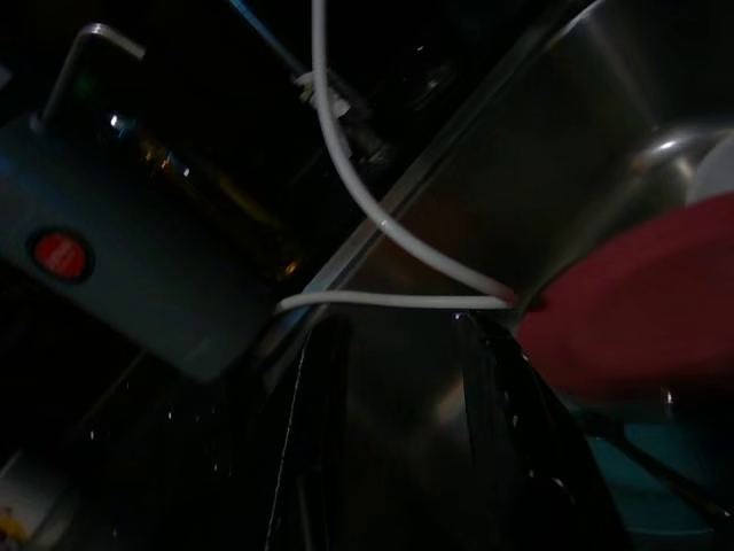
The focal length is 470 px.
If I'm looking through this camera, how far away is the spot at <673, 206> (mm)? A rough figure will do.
430 millimeters.
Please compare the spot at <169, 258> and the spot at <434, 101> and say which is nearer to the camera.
The spot at <169, 258>.
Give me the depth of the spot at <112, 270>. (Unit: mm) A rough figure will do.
350 millimeters.
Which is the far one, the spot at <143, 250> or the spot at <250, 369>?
The spot at <250, 369>.
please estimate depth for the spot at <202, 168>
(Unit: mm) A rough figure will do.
440 millimeters.
